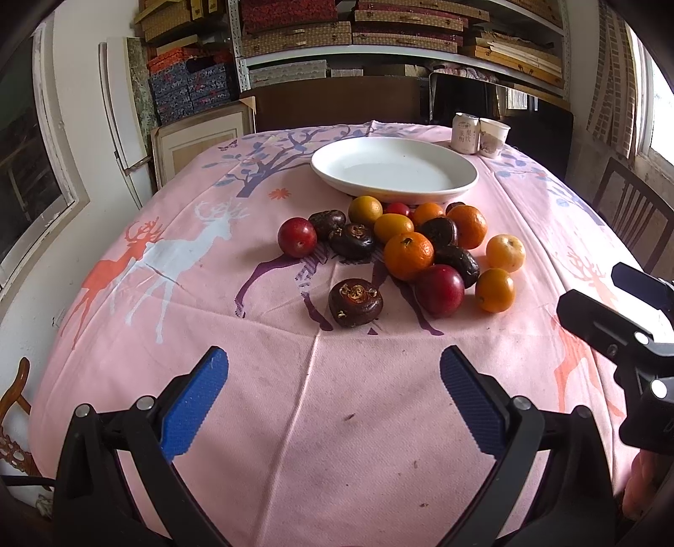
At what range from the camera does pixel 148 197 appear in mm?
1198

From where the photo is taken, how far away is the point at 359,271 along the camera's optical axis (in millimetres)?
238

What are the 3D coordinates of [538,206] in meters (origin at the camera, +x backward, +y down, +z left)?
(-0.306, -0.112, -0.325)

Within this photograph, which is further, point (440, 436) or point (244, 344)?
point (244, 344)

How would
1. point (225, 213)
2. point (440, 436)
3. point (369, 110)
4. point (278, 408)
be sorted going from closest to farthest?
point (440, 436) → point (278, 408) → point (225, 213) → point (369, 110)

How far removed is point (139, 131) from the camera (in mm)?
984

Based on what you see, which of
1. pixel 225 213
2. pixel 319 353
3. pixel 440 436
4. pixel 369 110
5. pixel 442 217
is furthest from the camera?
pixel 369 110

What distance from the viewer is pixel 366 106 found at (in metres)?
1.051

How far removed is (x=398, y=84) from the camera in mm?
964

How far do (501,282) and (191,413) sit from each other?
21.3cm

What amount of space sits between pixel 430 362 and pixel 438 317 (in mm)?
43

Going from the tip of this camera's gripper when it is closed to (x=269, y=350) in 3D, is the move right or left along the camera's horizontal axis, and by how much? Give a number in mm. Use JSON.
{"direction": "left", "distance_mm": 47}

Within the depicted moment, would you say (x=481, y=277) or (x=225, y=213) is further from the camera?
(x=225, y=213)

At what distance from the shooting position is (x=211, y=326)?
200 millimetres

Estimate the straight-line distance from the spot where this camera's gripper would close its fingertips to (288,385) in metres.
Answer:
0.056

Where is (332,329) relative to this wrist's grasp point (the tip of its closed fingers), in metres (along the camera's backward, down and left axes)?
(-0.063, 0.005, 0.000)

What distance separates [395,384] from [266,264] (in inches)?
6.53

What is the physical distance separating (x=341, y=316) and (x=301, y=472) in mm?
110

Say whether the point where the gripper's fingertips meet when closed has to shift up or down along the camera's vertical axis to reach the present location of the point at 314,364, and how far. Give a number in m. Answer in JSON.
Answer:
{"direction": "down", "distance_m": 0.026}

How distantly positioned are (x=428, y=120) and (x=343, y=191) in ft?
3.533

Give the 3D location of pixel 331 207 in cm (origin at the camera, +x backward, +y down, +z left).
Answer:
(-32.0, -8.8, 0.3)

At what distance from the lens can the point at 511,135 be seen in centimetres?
103.2

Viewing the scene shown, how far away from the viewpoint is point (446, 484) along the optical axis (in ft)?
0.329

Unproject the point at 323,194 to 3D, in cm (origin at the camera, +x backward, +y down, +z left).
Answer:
(-34.6, -11.4, 1.3)

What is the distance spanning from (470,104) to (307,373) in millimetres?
2702

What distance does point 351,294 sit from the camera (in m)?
0.193

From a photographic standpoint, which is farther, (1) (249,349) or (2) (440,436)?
(1) (249,349)
